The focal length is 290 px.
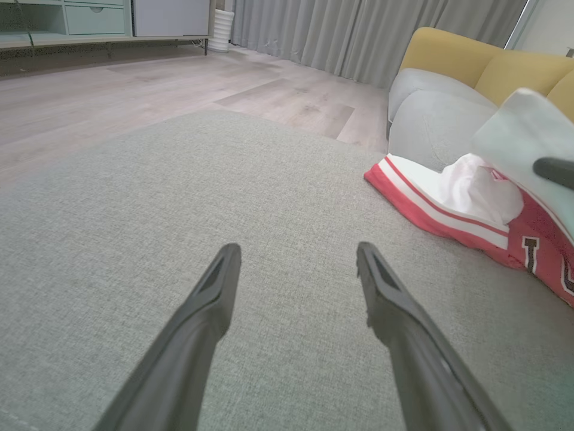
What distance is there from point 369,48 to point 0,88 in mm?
3232

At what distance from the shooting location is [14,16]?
138.6 cm

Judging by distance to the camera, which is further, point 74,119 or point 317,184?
point 74,119

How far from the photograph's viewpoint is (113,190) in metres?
0.25

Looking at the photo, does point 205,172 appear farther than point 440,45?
No

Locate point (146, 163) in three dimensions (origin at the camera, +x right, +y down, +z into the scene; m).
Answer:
(-0.140, -0.052, 0.297)

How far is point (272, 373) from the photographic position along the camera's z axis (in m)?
0.15

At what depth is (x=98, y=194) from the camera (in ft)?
0.80

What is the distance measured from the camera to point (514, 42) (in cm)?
264.1

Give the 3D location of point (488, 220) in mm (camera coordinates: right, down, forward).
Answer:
(182, 4, 255)

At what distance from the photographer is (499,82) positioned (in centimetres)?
187.9

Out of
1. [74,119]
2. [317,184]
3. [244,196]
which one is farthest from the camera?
[74,119]

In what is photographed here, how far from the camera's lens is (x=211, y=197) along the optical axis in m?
0.26

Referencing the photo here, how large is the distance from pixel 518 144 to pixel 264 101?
74.74 inches

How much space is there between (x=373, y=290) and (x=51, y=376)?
163 mm

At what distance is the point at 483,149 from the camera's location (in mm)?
185

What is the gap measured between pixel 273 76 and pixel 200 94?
107.4 cm

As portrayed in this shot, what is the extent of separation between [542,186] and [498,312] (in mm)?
98

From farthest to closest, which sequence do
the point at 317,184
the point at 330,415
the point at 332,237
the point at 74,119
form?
the point at 74,119
the point at 317,184
the point at 332,237
the point at 330,415

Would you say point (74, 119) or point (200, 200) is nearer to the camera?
point (200, 200)

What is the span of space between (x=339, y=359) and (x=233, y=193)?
169 millimetres

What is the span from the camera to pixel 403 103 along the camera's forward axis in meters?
1.47

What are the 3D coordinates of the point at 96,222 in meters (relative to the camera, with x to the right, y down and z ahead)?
(-0.141, 0.005, 0.218)
